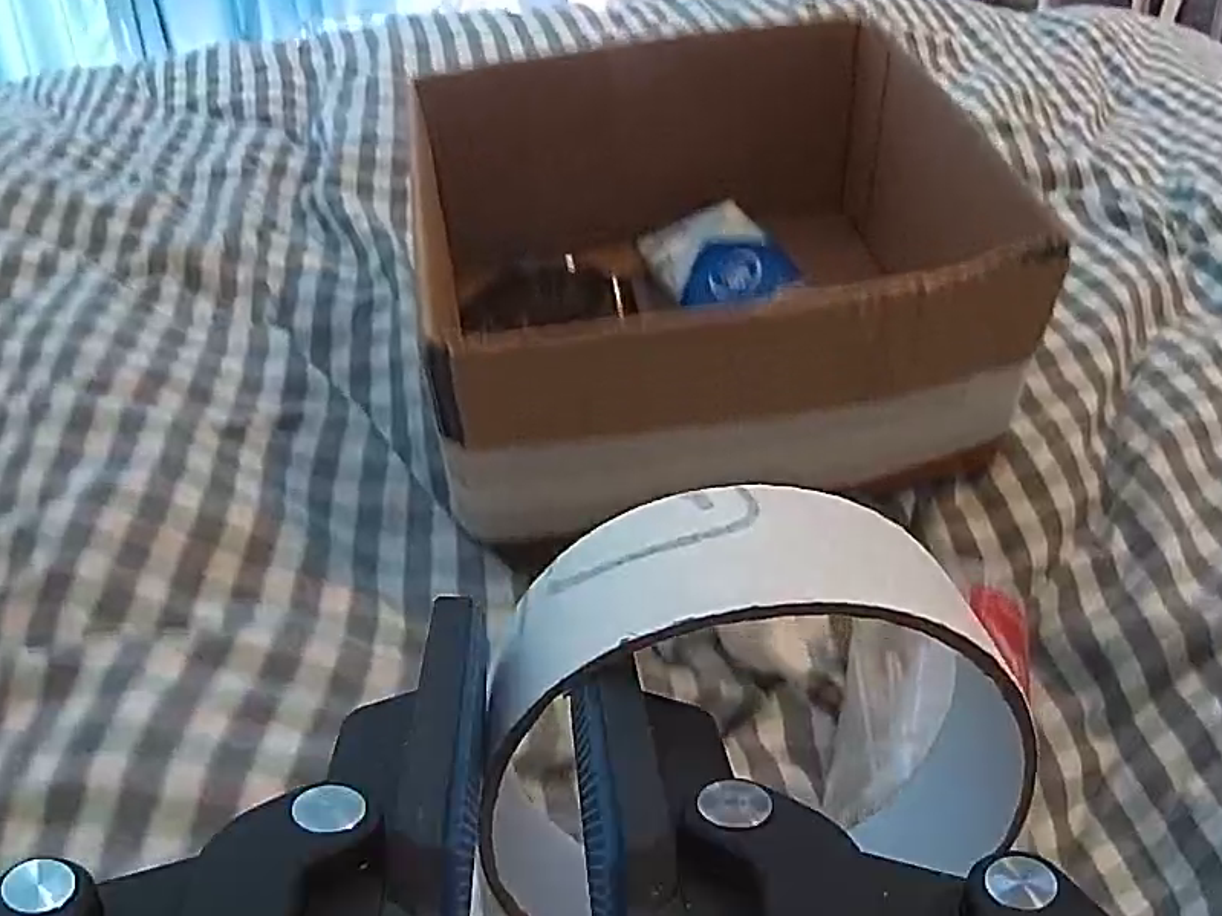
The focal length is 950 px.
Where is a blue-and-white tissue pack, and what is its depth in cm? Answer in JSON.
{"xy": [719, 256], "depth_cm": 41.3}
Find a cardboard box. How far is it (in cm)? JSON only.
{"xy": [880, 372], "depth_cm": 29.2}
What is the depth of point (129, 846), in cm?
18.3
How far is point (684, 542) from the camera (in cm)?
11.3
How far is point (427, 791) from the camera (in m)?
0.080
